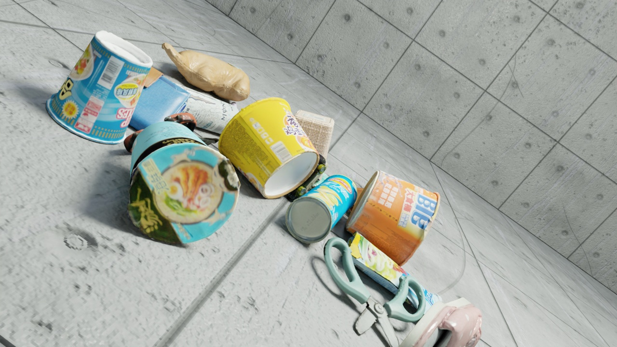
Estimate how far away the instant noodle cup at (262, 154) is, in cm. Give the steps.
Edge pixels: (238, 112), (305, 181)
True span ~ 15.3 cm
Span in the image = sqrt((305 - 238)**2 + (181 - 112)**2) = 96 px
Focal length ~ 440 px
Distance from the camera = focal length * true span / span in the image = 440 * 15.3 / 96 = 70.1 cm
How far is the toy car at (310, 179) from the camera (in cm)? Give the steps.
Edge pixels: (325, 159), (290, 201)
True span ~ 9.3 cm
Span in the image = sqrt((325 - 290)**2 + (201 - 159)**2) = 55 px
Distance from the camera = focal length * true span / span in the image = 440 * 9.3 / 55 = 74.4 cm
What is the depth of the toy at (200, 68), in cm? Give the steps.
Edge pixels: (161, 48), (249, 85)
True span ~ 21.1 cm
Span in the image = sqrt((249 - 161)**2 + (85 - 48)**2) = 95 px
Distance from the camera = focal length * true span / span in the image = 440 * 21.1 / 95 = 97.7 cm
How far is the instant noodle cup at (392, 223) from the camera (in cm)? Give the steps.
Edge pixels: (437, 192), (392, 259)
True span ~ 14.0 cm
Span in the image = sqrt((437 - 392)**2 + (259 - 192)**2) = 81 px
Distance from the camera = focal length * true span / span in the image = 440 * 14.0 / 81 = 76.0 cm
